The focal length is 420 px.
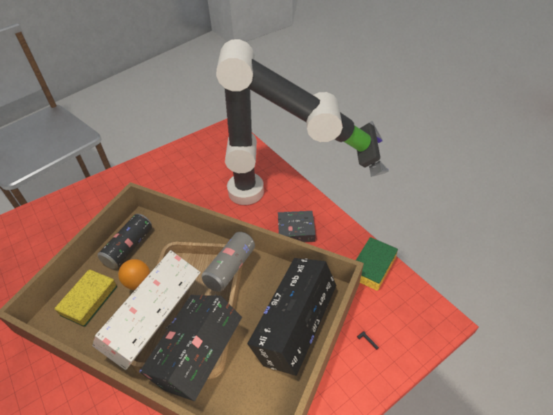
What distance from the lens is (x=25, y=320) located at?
85.6 cm

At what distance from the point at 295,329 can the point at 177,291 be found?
0.781ft

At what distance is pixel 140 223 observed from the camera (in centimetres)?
97.8

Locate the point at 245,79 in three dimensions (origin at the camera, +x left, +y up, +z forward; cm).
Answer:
(6.1, 25.2, 82.5)

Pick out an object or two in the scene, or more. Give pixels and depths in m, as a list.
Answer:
- box (145, 310): 0.758 m
- hex key (368, 339): 0.811 m

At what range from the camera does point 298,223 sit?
99.3 cm

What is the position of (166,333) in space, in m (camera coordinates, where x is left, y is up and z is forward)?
(0.203, -0.232, 0.771)

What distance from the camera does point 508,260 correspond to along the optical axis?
6.162 feet

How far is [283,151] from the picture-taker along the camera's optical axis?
8.066 ft

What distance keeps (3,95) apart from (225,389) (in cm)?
174.8

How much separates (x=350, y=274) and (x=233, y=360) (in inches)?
11.51

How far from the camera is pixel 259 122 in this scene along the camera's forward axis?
8.745 feet

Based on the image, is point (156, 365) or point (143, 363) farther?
point (143, 363)

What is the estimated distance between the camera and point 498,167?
7.557 ft

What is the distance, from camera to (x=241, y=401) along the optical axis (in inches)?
29.27

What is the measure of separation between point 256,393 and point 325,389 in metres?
0.12

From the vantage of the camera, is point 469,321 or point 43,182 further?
point 43,182

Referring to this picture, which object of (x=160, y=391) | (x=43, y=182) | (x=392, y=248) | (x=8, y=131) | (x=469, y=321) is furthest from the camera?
(x=43, y=182)
